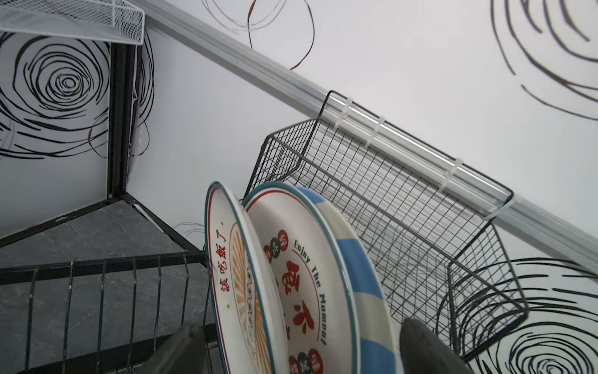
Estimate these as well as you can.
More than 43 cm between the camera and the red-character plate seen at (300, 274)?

nope

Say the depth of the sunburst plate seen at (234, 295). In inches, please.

9.8 in

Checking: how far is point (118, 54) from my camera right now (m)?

0.514 m

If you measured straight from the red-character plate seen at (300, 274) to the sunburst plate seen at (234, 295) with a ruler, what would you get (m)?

0.085 m

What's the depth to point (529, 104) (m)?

0.309 m

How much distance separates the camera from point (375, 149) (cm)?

37.3 cm

